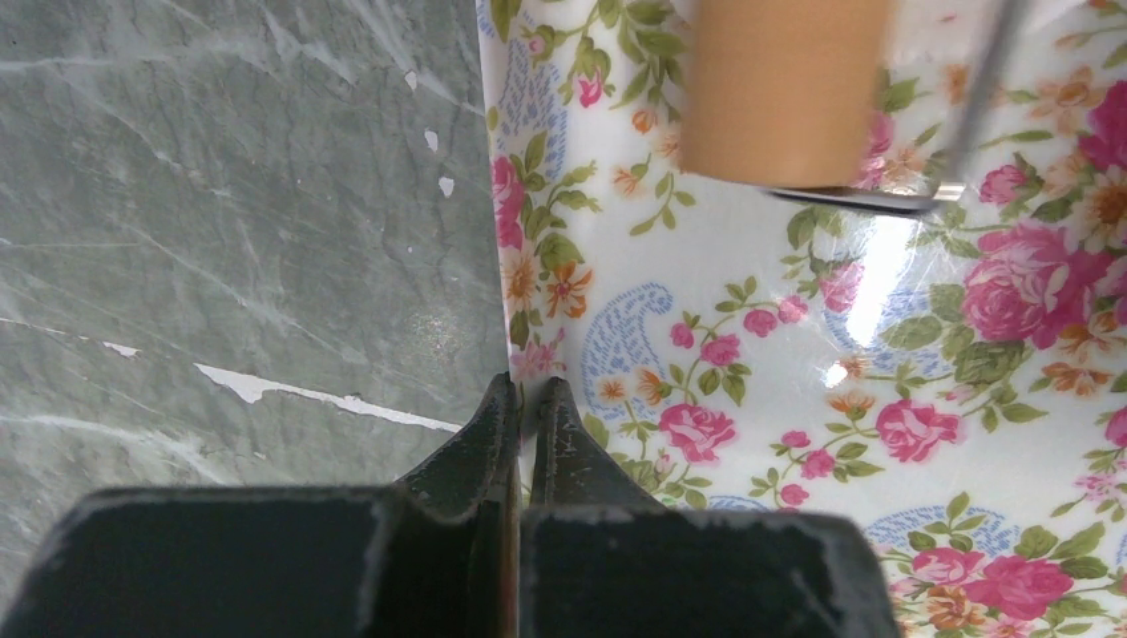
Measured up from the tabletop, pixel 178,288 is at 0 mm.
